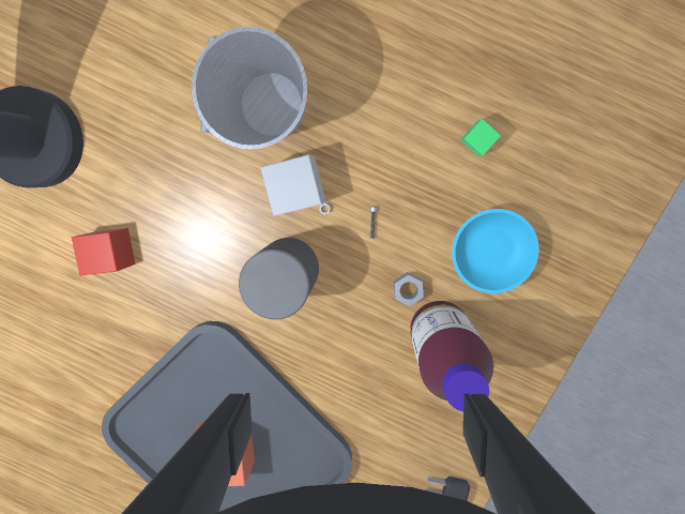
What's the depth of the cup @ (249, 88) in this frame? (Unit: inches) Leave out the unit.
17.0
How far is the bolt @ (373, 222) from me, looking through this camera? (Unit: inches) Leave out the unit.
17.5
How far is the cup @ (249, 88) from the cube @ (293, 184)? (Unit: inches) Leave out the unit.
4.0
Depth order question: does the bottle @ (450, 352) come after the bowl @ (495, 251) going away from the camera?
No
